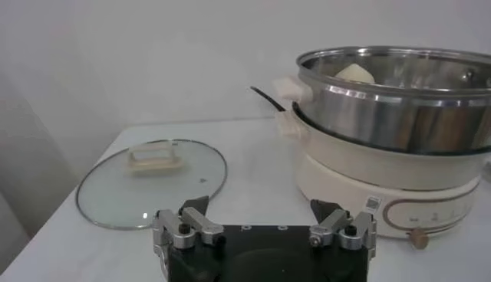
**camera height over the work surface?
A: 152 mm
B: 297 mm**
B: 297 mm

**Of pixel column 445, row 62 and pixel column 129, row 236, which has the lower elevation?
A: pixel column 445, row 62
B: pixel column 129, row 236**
B: pixel column 129, row 236

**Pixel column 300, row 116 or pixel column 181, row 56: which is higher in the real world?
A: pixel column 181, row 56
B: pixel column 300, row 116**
A: pixel column 181, row 56

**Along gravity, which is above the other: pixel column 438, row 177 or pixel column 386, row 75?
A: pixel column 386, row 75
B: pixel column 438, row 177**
A: pixel column 386, row 75

